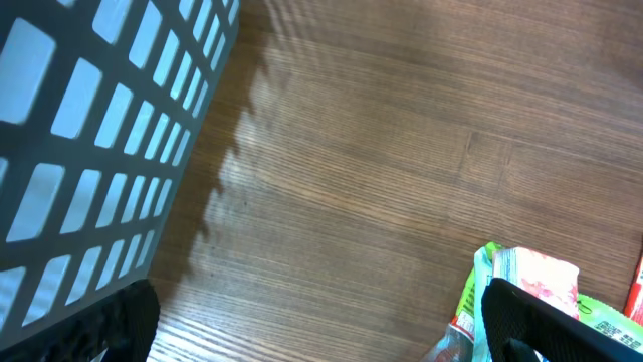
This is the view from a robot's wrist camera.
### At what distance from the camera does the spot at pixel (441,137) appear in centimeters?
28.1 cm

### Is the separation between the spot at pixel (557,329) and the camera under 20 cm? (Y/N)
Y

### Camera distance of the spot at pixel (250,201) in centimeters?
27.5 cm

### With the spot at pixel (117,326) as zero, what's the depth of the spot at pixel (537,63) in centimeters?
20.9 cm

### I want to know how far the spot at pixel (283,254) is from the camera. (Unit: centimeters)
27.1 cm

